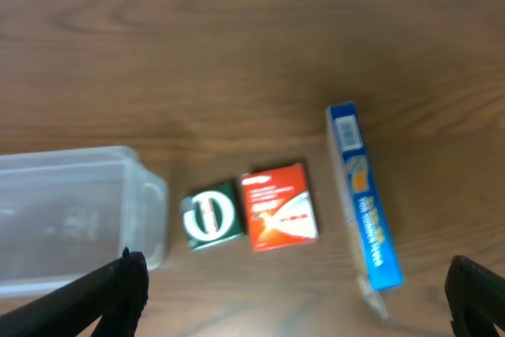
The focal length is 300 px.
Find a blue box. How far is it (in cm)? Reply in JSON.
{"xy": [361, 205], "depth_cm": 26.7}
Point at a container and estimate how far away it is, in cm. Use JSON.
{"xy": [83, 197], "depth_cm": 38.6}
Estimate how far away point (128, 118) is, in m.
0.41
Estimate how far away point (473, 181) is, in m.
0.37
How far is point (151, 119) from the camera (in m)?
0.41
